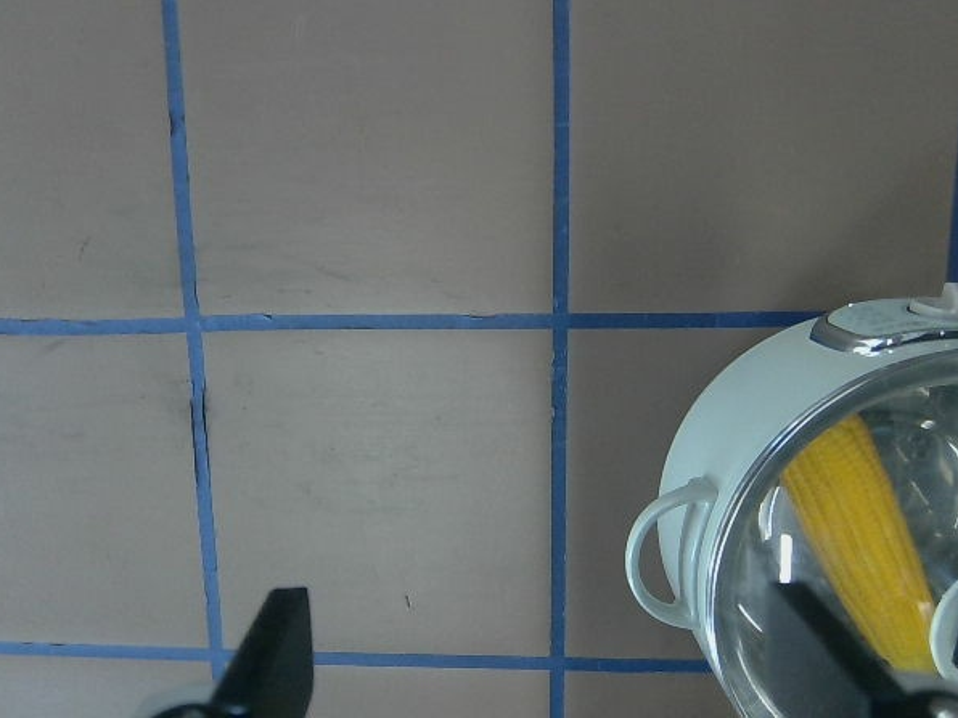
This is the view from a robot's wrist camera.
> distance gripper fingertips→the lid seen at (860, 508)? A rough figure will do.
roughly 289 millimeters
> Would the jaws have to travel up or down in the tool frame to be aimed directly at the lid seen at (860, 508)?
down
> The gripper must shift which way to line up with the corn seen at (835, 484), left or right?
right
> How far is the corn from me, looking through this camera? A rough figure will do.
roughly 379 millimeters
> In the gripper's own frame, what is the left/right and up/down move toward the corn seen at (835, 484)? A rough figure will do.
right: 172 millimeters / down: 42 millimeters
